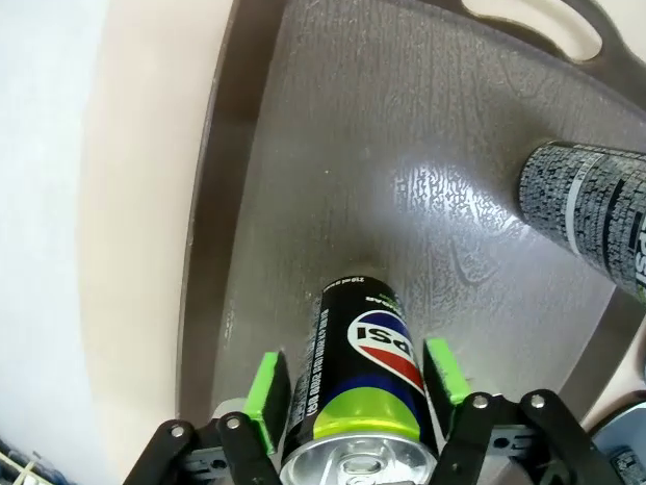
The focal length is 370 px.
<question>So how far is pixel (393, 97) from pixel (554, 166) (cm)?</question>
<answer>about 8.4 centimeters</answer>
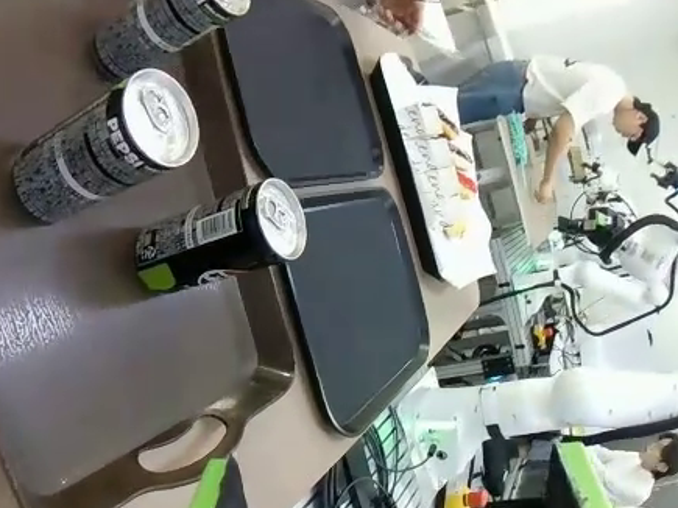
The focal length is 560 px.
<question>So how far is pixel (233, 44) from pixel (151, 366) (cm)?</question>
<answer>about 34.4 centimeters</answer>
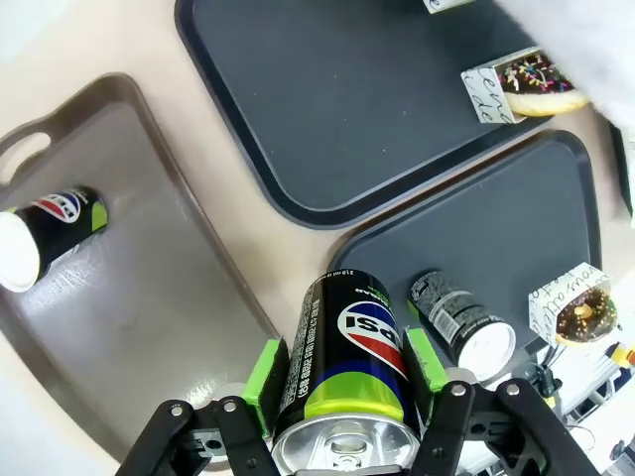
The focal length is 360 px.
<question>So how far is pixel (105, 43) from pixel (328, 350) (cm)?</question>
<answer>about 30.6 centimeters</answer>
